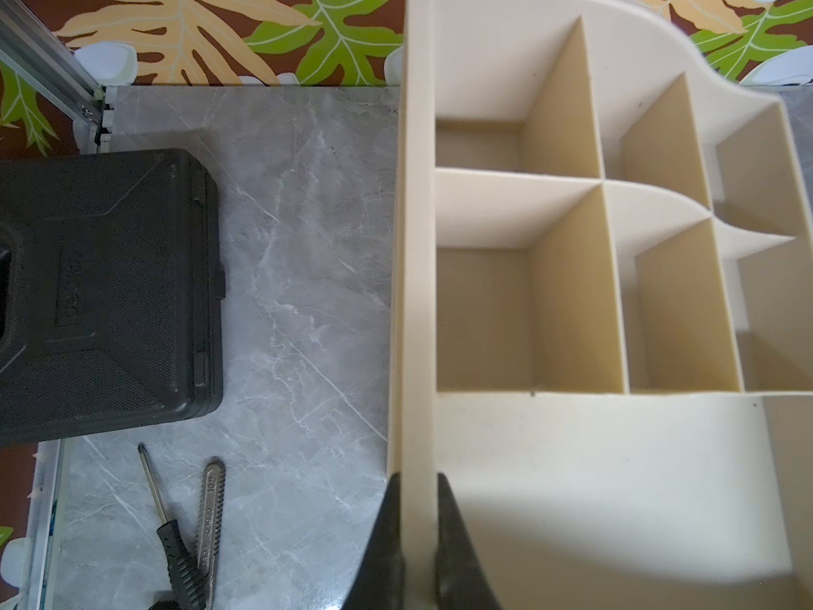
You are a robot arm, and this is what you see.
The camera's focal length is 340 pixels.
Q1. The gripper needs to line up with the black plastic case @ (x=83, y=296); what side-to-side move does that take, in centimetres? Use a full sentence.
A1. With respect to the gripper tips, the lateral displacement of the black plastic case @ (x=83, y=296) is 27.5 cm to the left.

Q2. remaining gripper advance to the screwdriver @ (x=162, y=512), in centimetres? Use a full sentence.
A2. The forward distance from the fingertips along the tool axis to the screwdriver @ (x=162, y=512) is 13.4 cm.

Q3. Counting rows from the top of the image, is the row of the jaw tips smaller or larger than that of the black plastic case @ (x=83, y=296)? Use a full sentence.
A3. The row number is larger for the jaw tips.

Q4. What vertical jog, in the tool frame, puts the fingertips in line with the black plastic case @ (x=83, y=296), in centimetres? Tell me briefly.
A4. Move 3.6 cm down.

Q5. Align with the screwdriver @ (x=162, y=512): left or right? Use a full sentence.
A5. Horizontally, the screwdriver @ (x=162, y=512) is offset from the gripper to the left.

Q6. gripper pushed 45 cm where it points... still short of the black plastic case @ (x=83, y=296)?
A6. no

